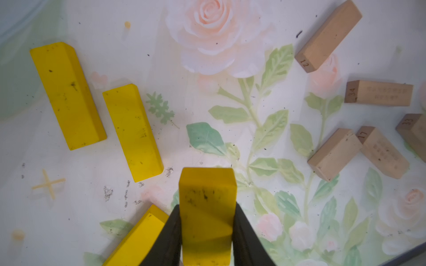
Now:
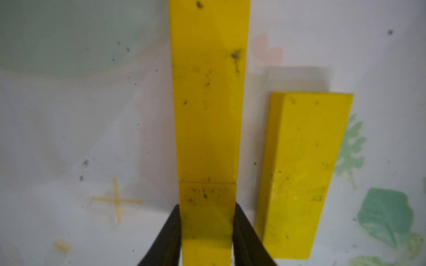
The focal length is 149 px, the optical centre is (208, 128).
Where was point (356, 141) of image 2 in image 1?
[164, 104]
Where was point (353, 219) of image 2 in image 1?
[189, 146]
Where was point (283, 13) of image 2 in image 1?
[99, 61]
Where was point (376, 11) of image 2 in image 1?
[138, 49]
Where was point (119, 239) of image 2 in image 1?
[56, 213]
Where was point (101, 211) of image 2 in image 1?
[39, 195]
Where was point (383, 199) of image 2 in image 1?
[196, 129]
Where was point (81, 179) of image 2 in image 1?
[22, 177]
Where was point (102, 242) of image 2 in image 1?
[45, 220]
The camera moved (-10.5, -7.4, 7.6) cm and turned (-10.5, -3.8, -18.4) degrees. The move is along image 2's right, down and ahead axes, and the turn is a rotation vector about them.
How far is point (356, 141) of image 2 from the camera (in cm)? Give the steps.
In image 1: (164, 104)
Lens distortion: small
With the camera's turn undone = (164, 104) rotated by (10.5, 3.8, 18.4) degrees = (187, 64)
Shift in x = 187 − 356 = -169 px
Pixels from centre = 187 − 208 = -21 px
Depth = (focal length × move right − pixels from centre × move ahead) / shift = (149 × (-10.5) − (-21) × 7.6) / (-169) = (-1564.5 − (-159.6)) / (-169) = -1404.9 / (-169) = 8.3 cm
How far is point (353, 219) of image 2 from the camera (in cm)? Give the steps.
In image 1: (189, 146)
Lens distortion: small, but non-square pixels can throw off triangulation
Estimated depth ≈ 9.7 cm
